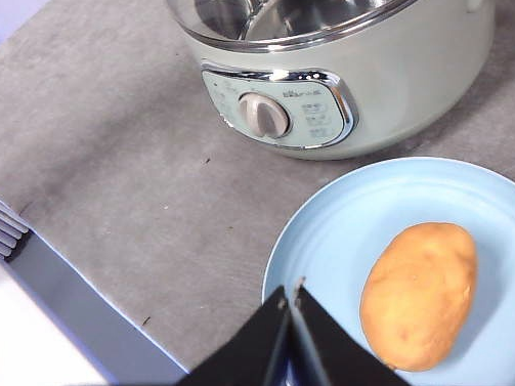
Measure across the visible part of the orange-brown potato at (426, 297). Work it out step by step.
Actual size ≈ 6.0 cm
Opposite edges: (371, 270), (466, 317)
Size in the image = √((466 − 371)² + (317 − 270)²) = 106 px
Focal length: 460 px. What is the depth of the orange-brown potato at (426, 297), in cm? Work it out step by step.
Distance from the camera = focal length × actual size / size in the image = 460 × 6.0 / 106 = 26.0 cm
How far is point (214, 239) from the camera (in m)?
0.40
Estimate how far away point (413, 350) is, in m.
0.26
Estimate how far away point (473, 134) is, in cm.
36.9
